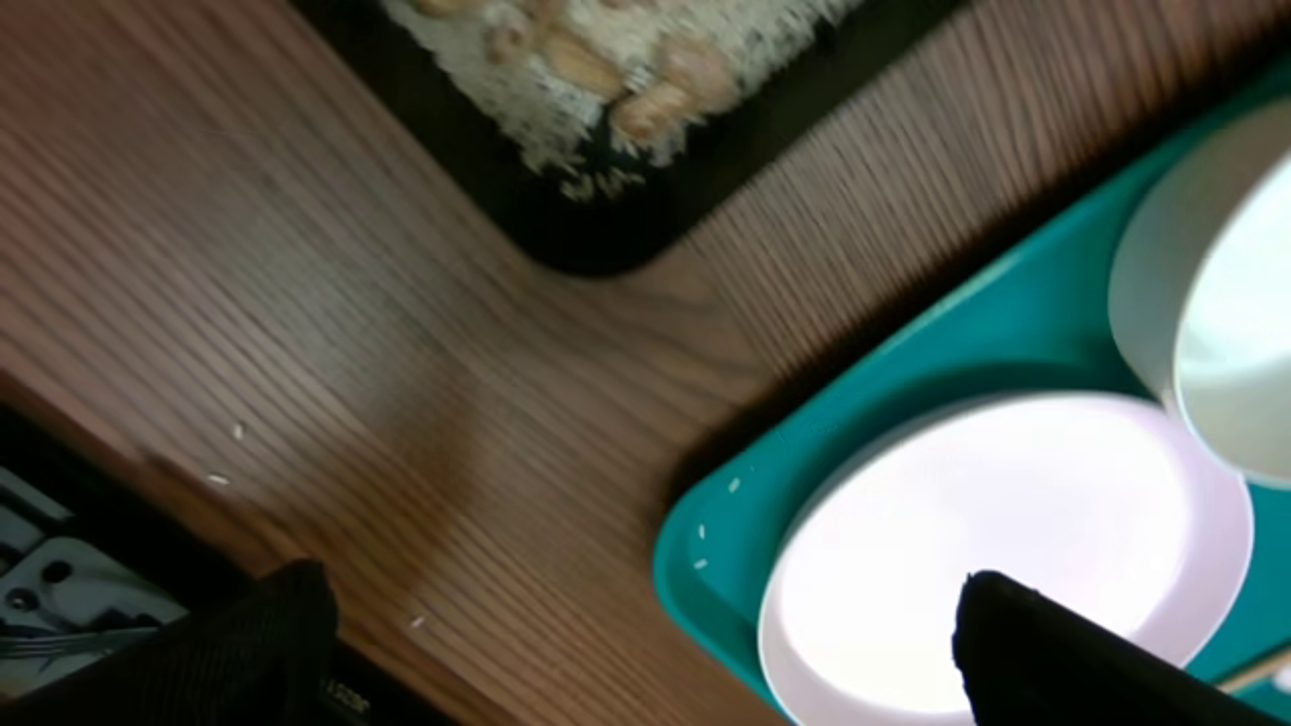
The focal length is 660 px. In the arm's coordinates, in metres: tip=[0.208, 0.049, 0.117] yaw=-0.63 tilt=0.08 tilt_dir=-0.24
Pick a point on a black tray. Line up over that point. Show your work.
Black tray: pixel (598, 238)
Going straight down, the gripper lands at: (617, 309)
Offset right in the picture: about -0.005 m
Offset up in the picture: about 0.024 m
Picture right, in the arm's axes = (cos(yaw), sin(yaw)) = (cos(-0.63), sin(-0.63)) = (0.808, -0.589)
Picture up, in the arm's axes = (-sin(yaw), cos(yaw)) = (0.589, 0.808)
Move = offset right * picture right + offset up * picture up = -0.005 * (0.808, -0.589) + 0.024 * (0.589, 0.808) = (0.010, 0.022) m
Target = tip + move = (0.208, 0.049) + (0.010, 0.022) = (0.218, 0.071) m
Distance to move = sqrt(0.010^2 + 0.022^2) = 0.024 m
Lined up before the move (within 0.02 m)? 0.024 >= 0.02, so no
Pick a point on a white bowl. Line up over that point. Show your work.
White bowl: pixel (1060, 491)
Going straight down, the gripper lands at: (617, 309)
Offset right in the picture: about 0.171 m
Offset up in the picture: about -0.075 m
Picture right, in the arm's axes = (cos(yaw), sin(yaw)) = (cos(-0.63), sin(-0.63)) = (0.808, -0.589)
Picture up, in the arm's axes = (-sin(yaw), cos(yaw)) = (0.589, 0.808)
Move = offset right * picture right + offset up * picture up = 0.171 * (0.808, -0.589) + (-0.075) * (0.589, 0.808) = (0.094, -0.161) m
Target = tip + move = (0.208, 0.049) + (0.094, -0.161) = (0.302, -0.112) m
Distance to move = sqrt(0.094^2 + (-0.161)^2) = 0.186 m
Lined up before the move (within 0.02 m)? 0.186 >= 0.02, so no
